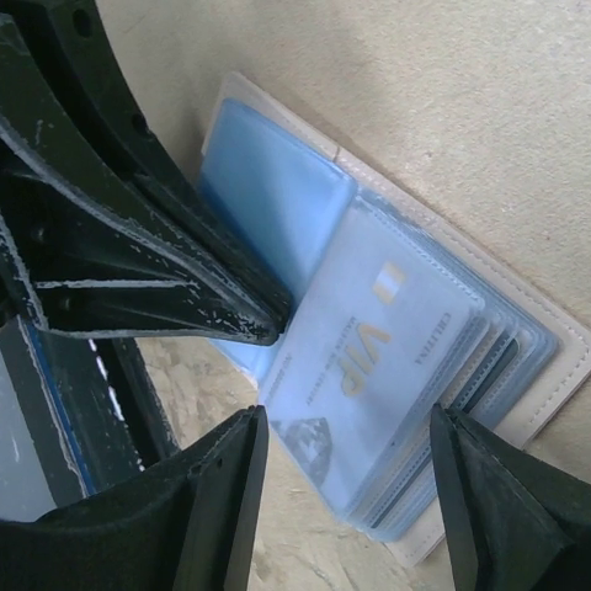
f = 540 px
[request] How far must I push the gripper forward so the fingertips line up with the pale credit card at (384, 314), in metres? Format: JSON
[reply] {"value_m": 0.031}
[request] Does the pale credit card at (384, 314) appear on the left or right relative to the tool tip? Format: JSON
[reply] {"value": "right"}
